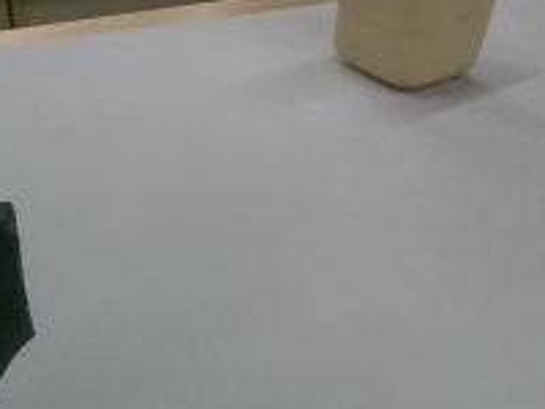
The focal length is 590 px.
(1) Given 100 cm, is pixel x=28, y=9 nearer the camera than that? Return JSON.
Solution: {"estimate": false}
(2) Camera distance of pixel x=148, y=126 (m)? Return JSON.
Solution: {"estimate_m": 0.325}
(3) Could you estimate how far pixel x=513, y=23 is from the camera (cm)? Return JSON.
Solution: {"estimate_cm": 53.2}
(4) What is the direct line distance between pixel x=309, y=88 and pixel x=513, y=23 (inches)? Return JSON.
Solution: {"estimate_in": 10.1}
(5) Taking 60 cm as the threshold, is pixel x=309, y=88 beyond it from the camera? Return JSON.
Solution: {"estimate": false}
